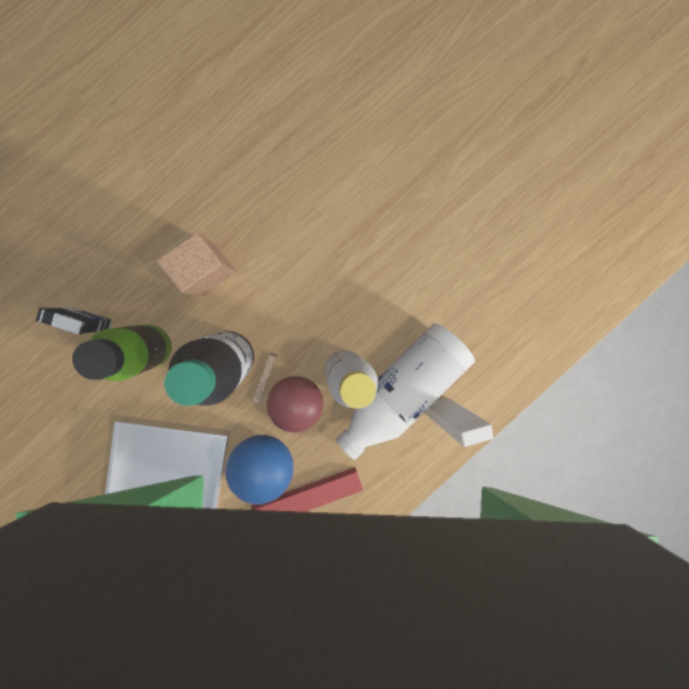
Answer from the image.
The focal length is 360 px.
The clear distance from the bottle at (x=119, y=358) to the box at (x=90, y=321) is 0.6 in.
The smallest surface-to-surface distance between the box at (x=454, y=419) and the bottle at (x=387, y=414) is 0.4 in.
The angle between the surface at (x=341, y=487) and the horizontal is 1 deg.
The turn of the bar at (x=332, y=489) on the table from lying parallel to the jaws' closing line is 20 deg.
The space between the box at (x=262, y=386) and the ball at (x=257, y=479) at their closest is 1.2 in.
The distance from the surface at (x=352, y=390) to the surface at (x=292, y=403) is 2.7 in.
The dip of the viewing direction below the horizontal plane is 81 deg.
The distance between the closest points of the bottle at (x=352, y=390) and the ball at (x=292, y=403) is 0.4 in.
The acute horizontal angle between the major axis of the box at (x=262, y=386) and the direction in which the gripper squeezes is 72 deg.
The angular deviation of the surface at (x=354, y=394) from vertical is 90 deg.
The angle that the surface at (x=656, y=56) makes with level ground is 0 deg.
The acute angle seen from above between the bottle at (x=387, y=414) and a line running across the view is 44 deg.
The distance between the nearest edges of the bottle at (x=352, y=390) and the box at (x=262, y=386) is 2.0 in.
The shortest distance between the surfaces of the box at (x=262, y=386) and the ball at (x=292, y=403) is 0.3 in.
